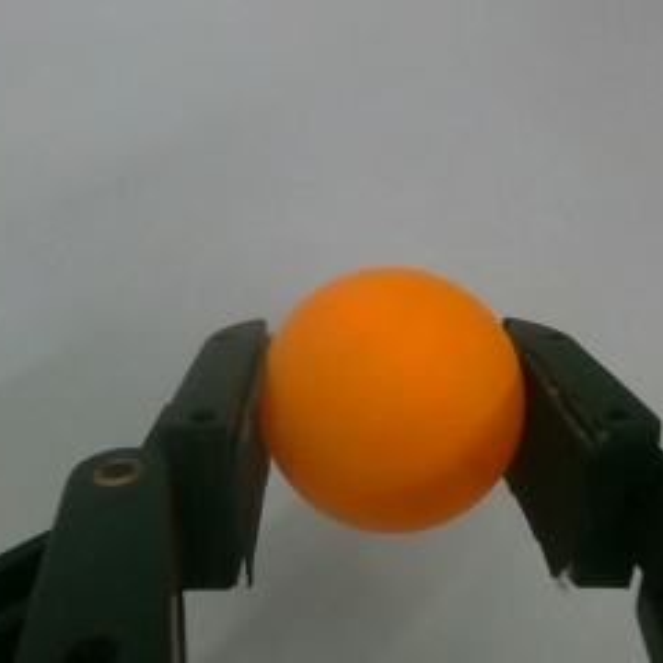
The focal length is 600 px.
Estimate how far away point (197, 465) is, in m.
0.072
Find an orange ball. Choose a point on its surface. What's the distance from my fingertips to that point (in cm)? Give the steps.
Where the fingertips would meet: at (377, 371), depth ≈ 11.4 cm
Orange ball: at (393, 390), depth ≈ 7.0 cm
Ahead = object depth - fingertip depth = 7.0 - 11.4 = -4.4 cm
Right of the fingertips ≈ -0.2 cm
Down from the fingertips ≈ -0.1 cm
Distance = sqrt(ahead^2 + right^2 + down^2) = sqrt((-4.4)^2 + (-0.2)^2 + (-0.1)^2) = 4.4 cm
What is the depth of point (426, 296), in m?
0.075
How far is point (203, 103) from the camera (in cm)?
21.8
